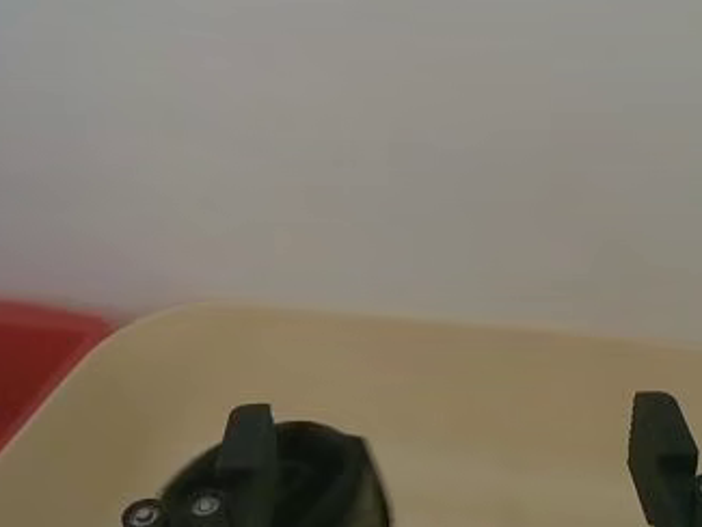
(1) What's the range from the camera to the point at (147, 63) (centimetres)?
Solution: I'd estimate 35.3 cm.
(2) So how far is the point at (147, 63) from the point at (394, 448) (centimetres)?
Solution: Best guess: 19.7 cm.
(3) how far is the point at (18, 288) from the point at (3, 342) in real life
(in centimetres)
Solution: My estimate is 6.2 cm.
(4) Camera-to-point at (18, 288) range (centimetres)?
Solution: Looks like 46.0 cm.
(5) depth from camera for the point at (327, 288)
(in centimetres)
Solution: Roughly 38.9 cm from the viewpoint.
